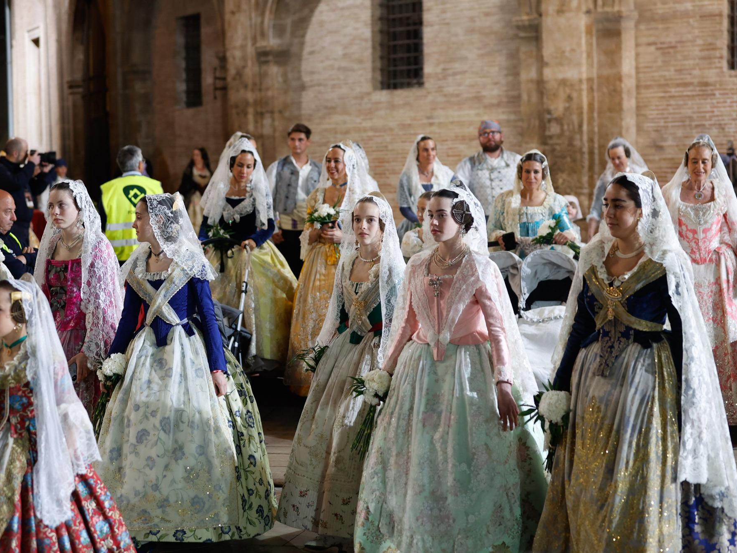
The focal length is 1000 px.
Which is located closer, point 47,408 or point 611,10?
point 47,408

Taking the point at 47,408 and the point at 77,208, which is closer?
the point at 47,408

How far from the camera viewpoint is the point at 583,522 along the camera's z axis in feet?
12.5

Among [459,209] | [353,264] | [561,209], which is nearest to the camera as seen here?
[459,209]

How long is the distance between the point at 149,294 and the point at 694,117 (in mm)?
10086

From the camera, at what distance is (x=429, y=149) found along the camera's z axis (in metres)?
9.14

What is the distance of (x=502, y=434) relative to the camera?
160 inches

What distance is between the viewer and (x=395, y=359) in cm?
442

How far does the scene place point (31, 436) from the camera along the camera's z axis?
371 centimetres

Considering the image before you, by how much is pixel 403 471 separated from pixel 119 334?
1589 mm

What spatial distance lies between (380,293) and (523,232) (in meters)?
2.86

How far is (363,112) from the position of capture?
50.9ft

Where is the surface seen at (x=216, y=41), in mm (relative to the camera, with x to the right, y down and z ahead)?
(-2726, -4204, 17927)

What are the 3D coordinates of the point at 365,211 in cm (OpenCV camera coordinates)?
(-1, -32, 488)

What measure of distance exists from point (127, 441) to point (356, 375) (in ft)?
3.58

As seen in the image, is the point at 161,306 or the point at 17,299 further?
the point at 161,306

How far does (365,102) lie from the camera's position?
15.5 metres

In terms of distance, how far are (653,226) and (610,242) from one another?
0.78ft

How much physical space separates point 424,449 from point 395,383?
0.34m

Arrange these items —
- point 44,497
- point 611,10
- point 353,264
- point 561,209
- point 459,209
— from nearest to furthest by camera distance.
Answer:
point 44,497 < point 459,209 < point 353,264 < point 561,209 < point 611,10

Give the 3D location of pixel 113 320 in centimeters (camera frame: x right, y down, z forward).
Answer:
(-134, 23, 524)

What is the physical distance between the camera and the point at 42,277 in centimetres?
537

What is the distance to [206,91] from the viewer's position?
18099 millimetres
